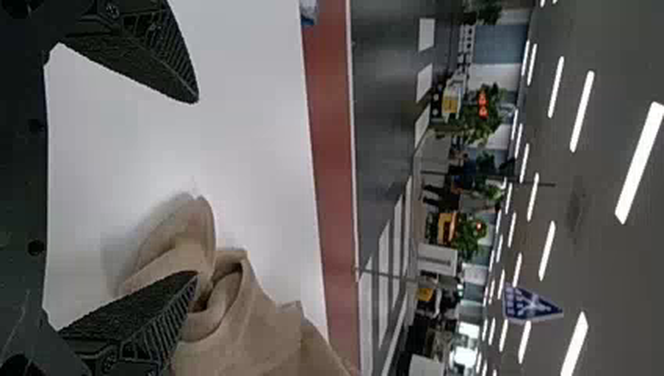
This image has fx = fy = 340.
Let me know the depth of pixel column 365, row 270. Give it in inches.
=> Approximately 150.5 inches
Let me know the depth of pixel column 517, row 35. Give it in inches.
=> Approximately 502.3 inches
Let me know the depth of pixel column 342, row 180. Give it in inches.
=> Approximately 127.1 inches
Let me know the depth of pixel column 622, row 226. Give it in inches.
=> Approximately 146.6 inches
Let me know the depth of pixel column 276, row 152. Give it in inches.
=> Approximately 22.0 inches
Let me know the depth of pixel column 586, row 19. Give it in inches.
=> Approximately 234.4 inches
